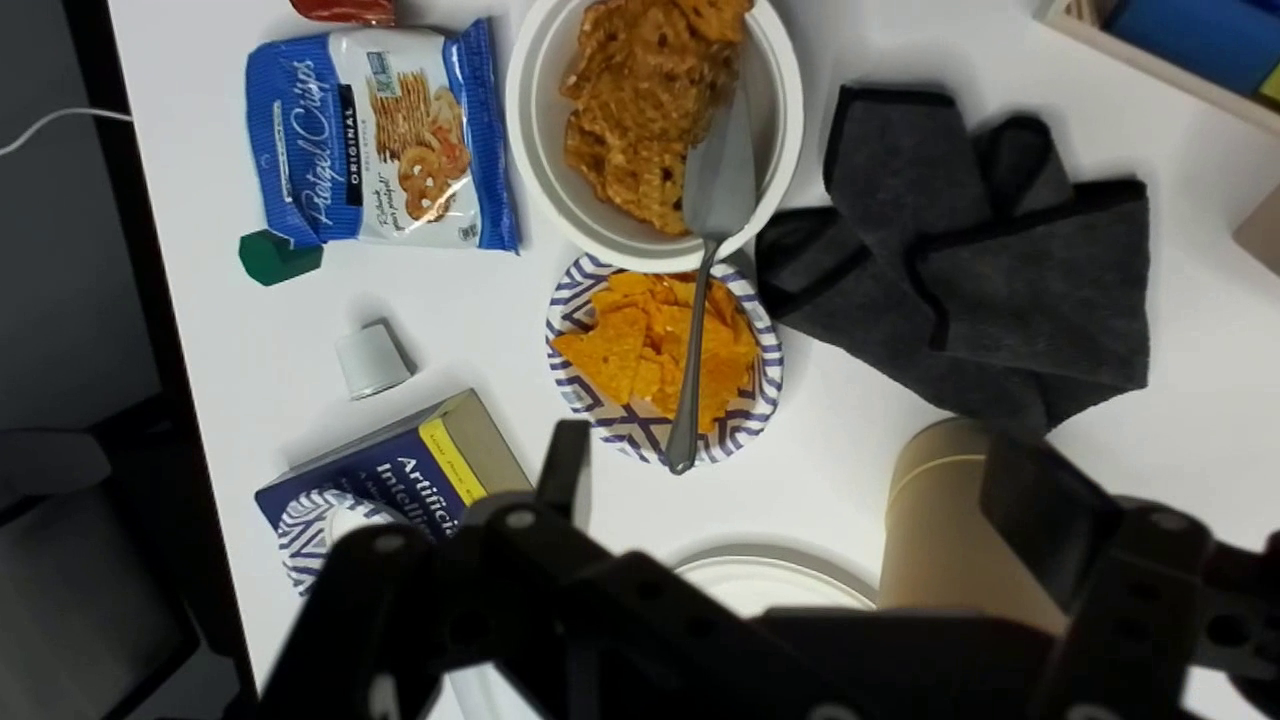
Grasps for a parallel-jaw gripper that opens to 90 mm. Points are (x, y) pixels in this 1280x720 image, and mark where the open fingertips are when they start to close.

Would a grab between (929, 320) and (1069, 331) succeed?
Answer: No

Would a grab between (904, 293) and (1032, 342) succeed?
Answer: No

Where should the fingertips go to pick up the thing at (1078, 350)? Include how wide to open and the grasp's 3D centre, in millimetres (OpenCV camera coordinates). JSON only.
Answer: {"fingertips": [[915, 356], [1023, 275]], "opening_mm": 64, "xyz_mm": [159, -22, 363]}

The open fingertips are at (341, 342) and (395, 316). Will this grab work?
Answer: Yes

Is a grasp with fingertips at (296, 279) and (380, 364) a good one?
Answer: No

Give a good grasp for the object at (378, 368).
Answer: [[336, 317], [424, 397]]

